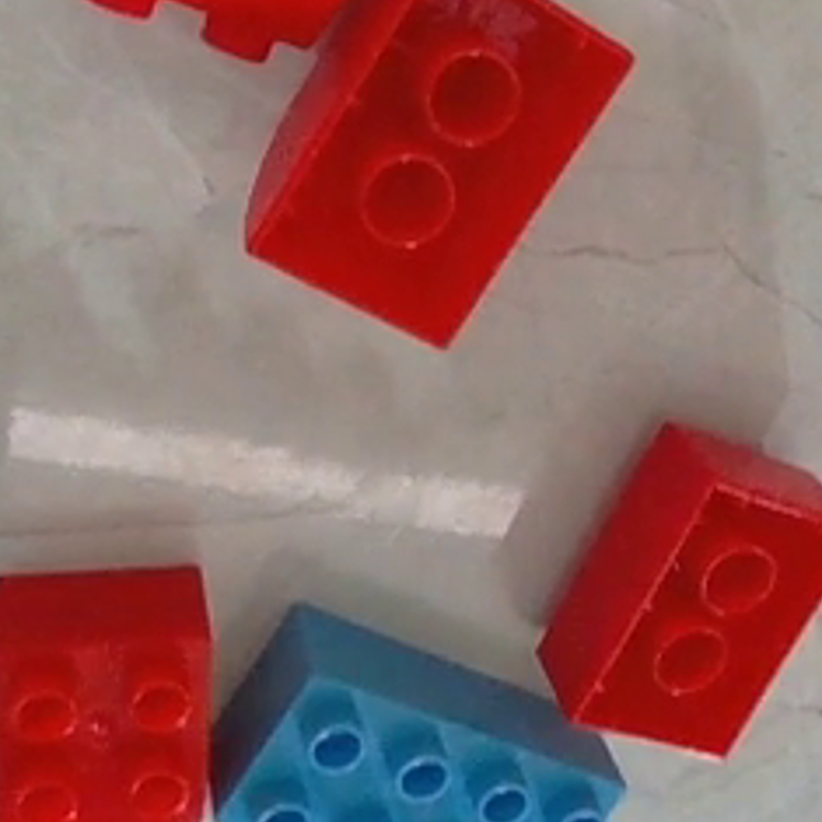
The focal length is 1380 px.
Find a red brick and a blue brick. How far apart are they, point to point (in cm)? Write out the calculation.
Red brick: at (701, 585), depth ≈ 21.7 cm
Blue brick: at (417, 764), depth ≈ 21.4 cm
Difference across the image ≈ 5.2 cm
Depth difference = 21.7 - 21.4 = 0.3 cm
Straight-line distance = √(difference across the image² + depth difference²) = √(5.2² + 0.3²) = 5.2 cm
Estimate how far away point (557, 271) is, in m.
0.215
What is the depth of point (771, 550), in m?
0.219
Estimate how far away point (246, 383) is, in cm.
20.8
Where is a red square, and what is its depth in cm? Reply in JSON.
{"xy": [99, 704], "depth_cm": 19.8}
